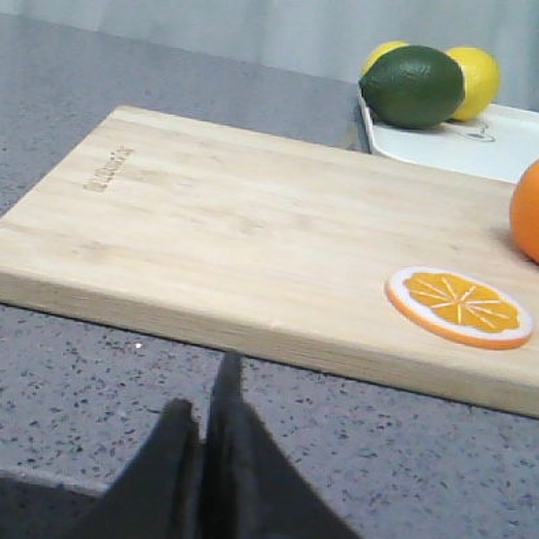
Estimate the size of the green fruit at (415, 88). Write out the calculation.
Actual size ≈ 7.8 cm
Opposite edges: (382, 55), (447, 119)
Size in the image = √((447 - 382)² + (119 - 55)²) = 91 px
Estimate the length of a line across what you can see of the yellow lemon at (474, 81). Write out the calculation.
Actual size ≈ 6.1 cm
Opposite edges: (471, 46), (478, 113)
Size in the image = √((478 - 471)² + (113 - 46)²) = 67 px
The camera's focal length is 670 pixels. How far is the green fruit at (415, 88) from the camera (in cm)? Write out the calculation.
Distance = focal length · actual size / size in the image = 670 · 7.8 / 91 = 57.4 cm
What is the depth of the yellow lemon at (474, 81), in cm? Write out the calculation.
Distance = focal length · actual size / size in the image = 670 · 6.1 / 67 = 61.0 cm
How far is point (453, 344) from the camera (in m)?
0.253
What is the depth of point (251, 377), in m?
0.242
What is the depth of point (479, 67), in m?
0.610
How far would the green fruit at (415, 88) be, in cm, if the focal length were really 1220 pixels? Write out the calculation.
Distance = focal length · actual size / size in the image = 1220 · 7.8 / 91 = 104.6 cm
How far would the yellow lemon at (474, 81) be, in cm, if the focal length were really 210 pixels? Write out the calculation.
Distance = focal length · actual size / size in the image = 210 · 6.1 / 67 = 19.1 cm
